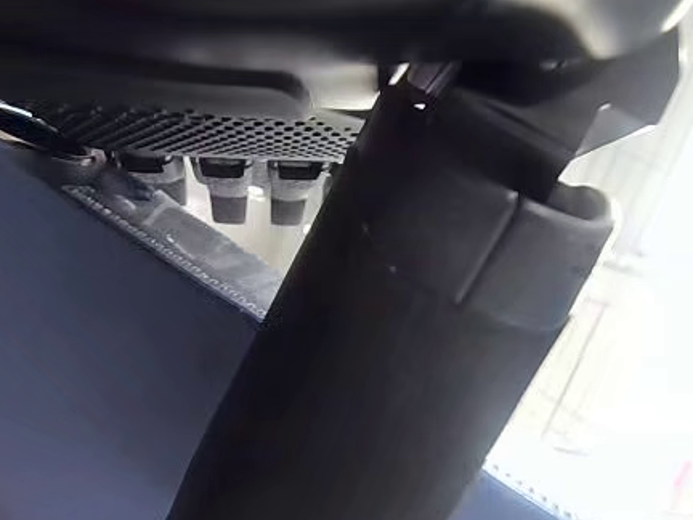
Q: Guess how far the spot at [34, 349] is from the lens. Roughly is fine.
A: ~0.11m
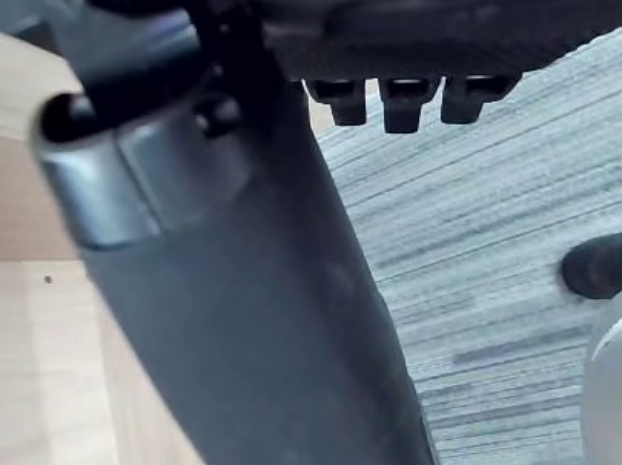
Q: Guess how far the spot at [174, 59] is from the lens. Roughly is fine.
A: ~0.05m
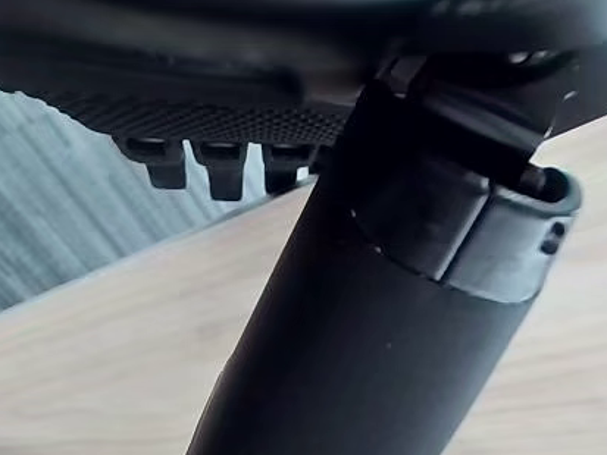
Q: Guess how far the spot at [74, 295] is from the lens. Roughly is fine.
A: ~0.30m
